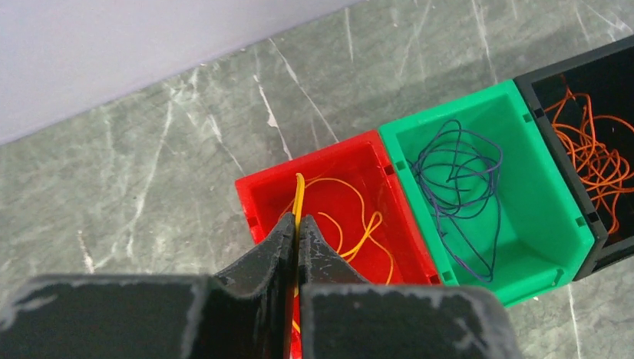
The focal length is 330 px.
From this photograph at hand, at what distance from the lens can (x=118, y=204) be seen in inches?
12.97

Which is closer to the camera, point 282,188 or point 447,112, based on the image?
point 447,112

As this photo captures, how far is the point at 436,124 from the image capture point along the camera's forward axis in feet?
0.906

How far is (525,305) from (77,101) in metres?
0.489

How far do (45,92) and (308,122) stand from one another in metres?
0.252

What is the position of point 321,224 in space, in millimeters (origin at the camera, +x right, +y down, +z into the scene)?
(5, 44, 326)

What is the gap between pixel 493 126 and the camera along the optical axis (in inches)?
11.79

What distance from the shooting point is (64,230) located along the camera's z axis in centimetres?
32.4

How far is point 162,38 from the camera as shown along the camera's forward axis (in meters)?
0.303

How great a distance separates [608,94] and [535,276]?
0.184m

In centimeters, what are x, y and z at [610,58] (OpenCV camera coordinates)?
(24.7, -10.2, 28.0)

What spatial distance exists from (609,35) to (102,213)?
1.879 feet

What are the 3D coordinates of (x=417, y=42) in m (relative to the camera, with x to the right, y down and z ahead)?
(0.111, -0.149, 0.363)

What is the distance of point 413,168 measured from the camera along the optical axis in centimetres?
32.4

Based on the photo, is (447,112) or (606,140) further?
(606,140)

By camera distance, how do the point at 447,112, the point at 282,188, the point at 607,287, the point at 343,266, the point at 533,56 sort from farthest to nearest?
the point at 533,56 > the point at 607,287 > the point at 282,188 > the point at 447,112 > the point at 343,266

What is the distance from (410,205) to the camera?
25.5cm

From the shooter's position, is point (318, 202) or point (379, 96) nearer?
point (318, 202)

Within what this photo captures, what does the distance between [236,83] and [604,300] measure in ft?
1.394

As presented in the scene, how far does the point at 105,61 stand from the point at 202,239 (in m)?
0.188

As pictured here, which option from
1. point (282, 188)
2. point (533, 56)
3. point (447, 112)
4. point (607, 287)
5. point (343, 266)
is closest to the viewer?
point (343, 266)

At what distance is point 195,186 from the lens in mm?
333

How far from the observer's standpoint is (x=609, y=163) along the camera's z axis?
1.078 feet
